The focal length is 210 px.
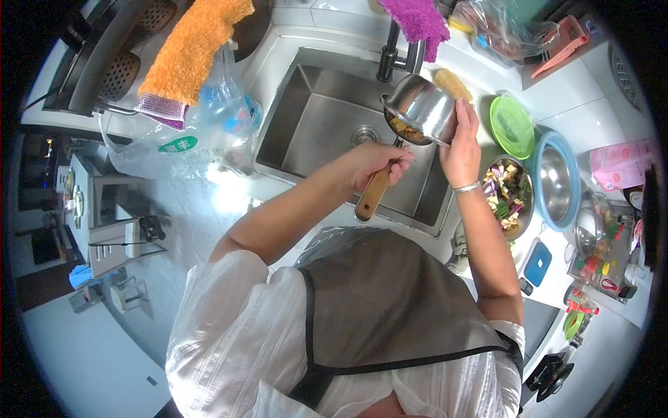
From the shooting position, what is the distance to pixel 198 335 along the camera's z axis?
0.138 meters

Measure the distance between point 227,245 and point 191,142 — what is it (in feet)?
0.819

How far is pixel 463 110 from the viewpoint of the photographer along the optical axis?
266 mm

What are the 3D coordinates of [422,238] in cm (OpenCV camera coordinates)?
(24.8, 5.8, 55.3)

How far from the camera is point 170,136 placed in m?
0.315

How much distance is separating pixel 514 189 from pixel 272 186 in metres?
0.718

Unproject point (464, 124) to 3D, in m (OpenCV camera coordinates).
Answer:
(0.210, -0.150, 0.270)

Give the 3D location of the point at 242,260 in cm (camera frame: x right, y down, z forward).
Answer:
(-10.9, 5.1, 23.6)

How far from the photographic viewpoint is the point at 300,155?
801 mm

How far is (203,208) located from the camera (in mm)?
1569

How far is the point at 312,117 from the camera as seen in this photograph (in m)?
0.780

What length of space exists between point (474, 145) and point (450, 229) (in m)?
0.325

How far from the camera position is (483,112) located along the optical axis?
50.3 centimetres

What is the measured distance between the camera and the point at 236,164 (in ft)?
1.719

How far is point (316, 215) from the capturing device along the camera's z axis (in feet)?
1.076

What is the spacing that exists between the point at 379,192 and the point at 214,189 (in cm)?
162.5
